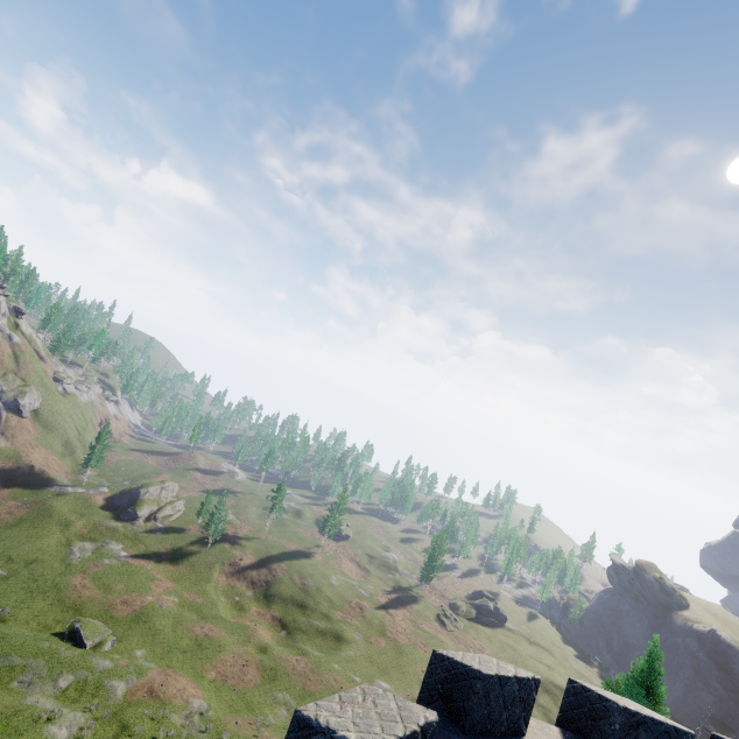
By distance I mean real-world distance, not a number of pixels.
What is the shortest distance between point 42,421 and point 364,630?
3008 inches

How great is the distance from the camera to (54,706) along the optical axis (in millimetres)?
28062

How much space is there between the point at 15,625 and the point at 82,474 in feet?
153

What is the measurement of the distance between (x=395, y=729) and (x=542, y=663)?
86.6 m

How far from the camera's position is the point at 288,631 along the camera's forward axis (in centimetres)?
5629

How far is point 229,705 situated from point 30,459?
199ft

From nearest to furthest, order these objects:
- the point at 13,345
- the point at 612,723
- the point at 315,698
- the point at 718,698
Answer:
1. the point at 612,723
2. the point at 315,698
3. the point at 718,698
4. the point at 13,345

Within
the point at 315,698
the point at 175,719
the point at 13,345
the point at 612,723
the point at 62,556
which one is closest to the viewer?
the point at 612,723

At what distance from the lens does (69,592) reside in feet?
147

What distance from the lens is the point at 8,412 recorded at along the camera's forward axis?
71807mm

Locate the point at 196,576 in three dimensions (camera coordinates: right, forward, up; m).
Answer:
(-27.94, 60.19, -33.45)

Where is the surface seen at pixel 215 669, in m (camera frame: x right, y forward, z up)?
(-16.99, 41.00, -33.05)

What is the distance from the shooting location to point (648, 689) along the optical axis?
1920 centimetres

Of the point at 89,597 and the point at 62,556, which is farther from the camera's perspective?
the point at 62,556

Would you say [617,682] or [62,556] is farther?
[62,556]

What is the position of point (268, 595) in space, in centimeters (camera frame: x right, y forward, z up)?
(-1710, 6318, -3830)

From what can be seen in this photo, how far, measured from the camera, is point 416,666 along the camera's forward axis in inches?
2160

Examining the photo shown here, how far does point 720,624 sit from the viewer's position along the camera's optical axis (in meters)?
74.1

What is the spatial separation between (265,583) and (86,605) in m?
27.9

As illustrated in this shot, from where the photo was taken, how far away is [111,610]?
147 feet

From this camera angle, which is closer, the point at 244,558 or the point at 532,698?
the point at 532,698

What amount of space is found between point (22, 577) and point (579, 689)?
6171cm

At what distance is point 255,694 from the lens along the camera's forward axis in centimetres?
3952
